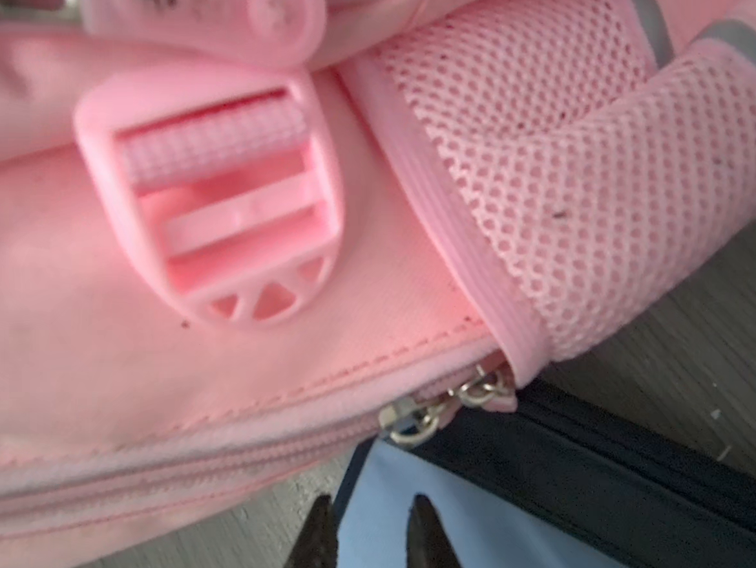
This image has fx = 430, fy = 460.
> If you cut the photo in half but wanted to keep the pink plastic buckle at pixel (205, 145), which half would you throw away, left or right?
Right.
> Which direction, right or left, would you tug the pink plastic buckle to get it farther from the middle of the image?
Left.
